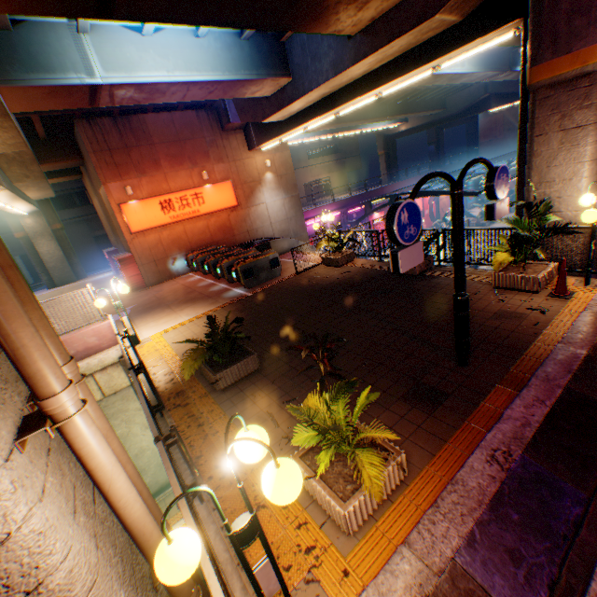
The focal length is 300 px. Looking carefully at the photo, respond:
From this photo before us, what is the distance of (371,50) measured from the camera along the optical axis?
9.40 meters

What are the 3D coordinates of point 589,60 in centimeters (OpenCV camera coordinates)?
(622, -511, 639)

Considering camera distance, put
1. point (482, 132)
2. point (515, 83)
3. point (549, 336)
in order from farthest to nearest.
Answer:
point (482, 132)
point (515, 83)
point (549, 336)

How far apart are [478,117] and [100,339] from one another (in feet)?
178

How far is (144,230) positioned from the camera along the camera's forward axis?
1681 cm

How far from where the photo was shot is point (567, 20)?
252 inches

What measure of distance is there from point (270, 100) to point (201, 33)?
453cm

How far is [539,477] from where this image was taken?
11.4ft

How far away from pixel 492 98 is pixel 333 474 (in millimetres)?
45040

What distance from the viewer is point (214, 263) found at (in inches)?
599

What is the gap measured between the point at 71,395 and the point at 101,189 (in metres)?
19.2

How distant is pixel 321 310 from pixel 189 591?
6.87 m

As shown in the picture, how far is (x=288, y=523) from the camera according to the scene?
360 centimetres

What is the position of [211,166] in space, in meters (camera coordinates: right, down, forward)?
(-5.41, -8.19, 18.53)

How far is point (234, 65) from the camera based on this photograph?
435 inches

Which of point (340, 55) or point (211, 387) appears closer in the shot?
point (211, 387)

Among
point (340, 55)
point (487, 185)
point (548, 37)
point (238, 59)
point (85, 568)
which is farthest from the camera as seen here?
point (238, 59)

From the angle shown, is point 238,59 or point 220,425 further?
point 238,59

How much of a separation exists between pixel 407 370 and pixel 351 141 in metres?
60.2

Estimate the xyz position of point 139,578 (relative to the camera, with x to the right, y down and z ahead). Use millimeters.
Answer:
(-1556, 2742, 2920)

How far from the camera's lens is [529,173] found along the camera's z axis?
316 inches

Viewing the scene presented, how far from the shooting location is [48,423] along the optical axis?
2.04 meters
